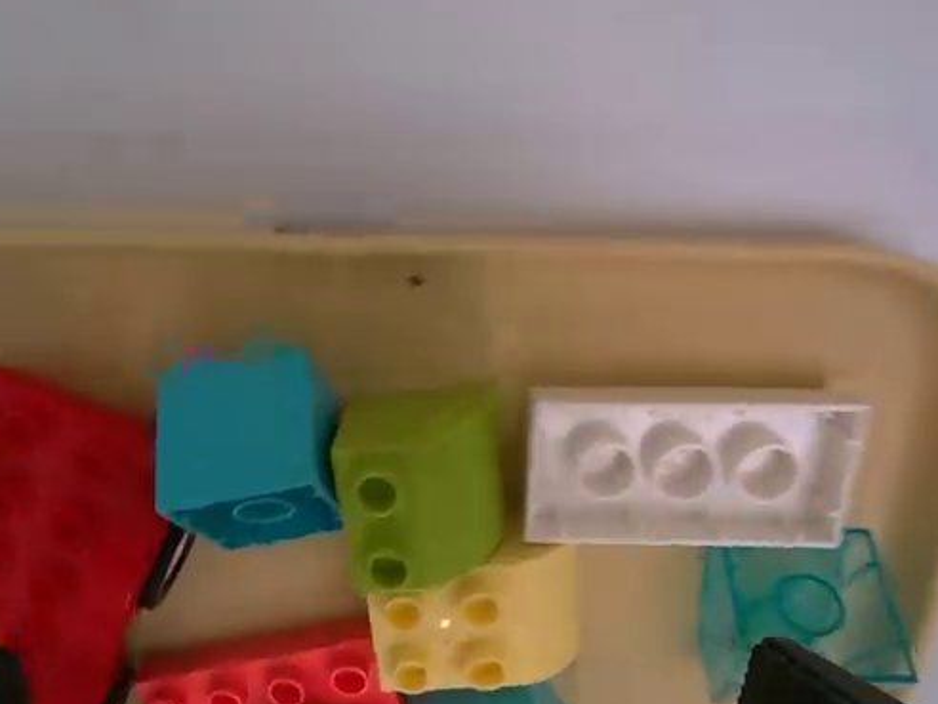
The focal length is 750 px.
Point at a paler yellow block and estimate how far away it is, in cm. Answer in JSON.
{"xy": [500, 626], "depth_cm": 15.7}
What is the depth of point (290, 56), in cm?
14.1
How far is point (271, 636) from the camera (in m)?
0.189
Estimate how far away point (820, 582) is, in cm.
15.8
